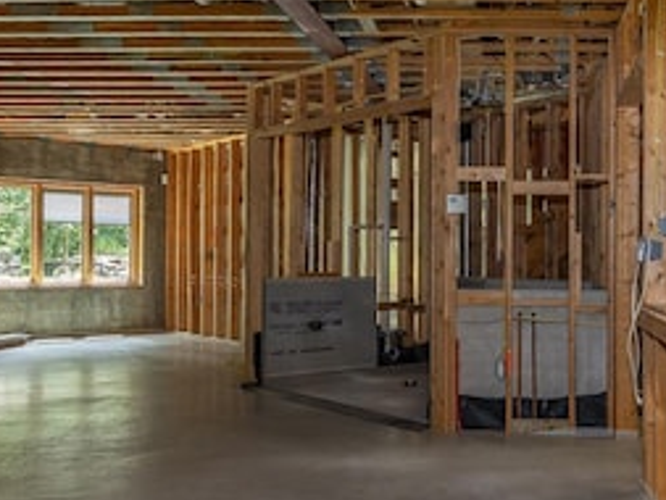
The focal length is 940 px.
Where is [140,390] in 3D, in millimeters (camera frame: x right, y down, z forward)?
(-1703, 1277, 8740)

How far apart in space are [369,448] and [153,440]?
4.84 ft

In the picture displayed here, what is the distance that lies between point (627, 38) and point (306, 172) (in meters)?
4.23

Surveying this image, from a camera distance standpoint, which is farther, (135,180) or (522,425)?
(135,180)

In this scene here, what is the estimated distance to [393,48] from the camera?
7.38m

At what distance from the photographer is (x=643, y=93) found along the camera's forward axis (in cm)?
497

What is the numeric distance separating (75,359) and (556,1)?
24.6 feet

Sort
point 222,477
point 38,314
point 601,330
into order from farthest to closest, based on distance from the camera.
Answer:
point 38,314, point 601,330, point 222,477

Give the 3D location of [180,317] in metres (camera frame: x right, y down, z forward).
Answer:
(-2.29, 1.04, 14.82)

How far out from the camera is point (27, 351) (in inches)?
488

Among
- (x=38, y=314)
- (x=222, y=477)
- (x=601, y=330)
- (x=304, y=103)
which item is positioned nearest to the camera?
(x=222, y=477)

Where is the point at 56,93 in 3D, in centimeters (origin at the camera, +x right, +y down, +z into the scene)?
(-291, -166, 1061)

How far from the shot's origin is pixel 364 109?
7597 millimetres

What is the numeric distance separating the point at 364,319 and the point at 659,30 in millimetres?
4724

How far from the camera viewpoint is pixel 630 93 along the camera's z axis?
5.80m

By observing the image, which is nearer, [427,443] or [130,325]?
[427,443]

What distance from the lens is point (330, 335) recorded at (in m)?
8.80

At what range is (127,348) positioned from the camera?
41.1ft

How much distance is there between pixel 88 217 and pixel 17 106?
3.41 metres

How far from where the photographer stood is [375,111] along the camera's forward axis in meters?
7.44

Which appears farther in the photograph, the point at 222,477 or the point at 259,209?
the point at 259,209

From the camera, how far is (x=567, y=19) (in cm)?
664

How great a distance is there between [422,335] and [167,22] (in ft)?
13.5
